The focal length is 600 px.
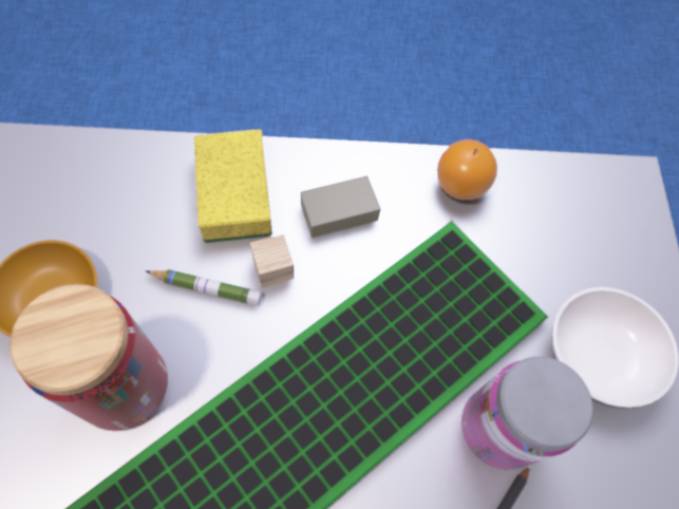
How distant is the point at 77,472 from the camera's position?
0.494 metres

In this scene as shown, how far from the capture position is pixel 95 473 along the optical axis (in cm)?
49.5

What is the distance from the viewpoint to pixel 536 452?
43.3cm

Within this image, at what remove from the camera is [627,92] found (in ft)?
4.961

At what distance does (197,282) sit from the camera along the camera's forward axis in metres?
0.559

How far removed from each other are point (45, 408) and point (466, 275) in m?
0.399

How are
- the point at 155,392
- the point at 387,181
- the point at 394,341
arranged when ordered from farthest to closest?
1. the point at 387,181
2. the point at 394,341
3. the point at 155,392

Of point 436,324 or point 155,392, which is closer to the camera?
point 155,392

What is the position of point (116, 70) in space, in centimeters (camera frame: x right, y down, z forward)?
(-55.1, -45.6, 145.6)

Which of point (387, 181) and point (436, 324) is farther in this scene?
point (387, 181)

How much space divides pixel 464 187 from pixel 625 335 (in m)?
0.203

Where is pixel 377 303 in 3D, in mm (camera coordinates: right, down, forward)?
(35, 46, 558)

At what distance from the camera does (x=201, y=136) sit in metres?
0.604

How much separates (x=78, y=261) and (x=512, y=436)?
41.2 centimetres

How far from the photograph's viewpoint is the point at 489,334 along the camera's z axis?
55.1 centimetres

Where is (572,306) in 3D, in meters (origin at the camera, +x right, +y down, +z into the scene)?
(0.216, 0.048, 0.566)

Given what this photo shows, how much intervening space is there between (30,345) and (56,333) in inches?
0.72

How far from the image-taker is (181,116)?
4.612 feet

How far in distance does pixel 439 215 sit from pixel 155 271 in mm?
290

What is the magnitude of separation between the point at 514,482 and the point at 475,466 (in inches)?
1.30

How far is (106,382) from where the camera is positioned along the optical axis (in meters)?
0.402

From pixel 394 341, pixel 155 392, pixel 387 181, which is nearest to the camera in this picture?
pixel 155 392
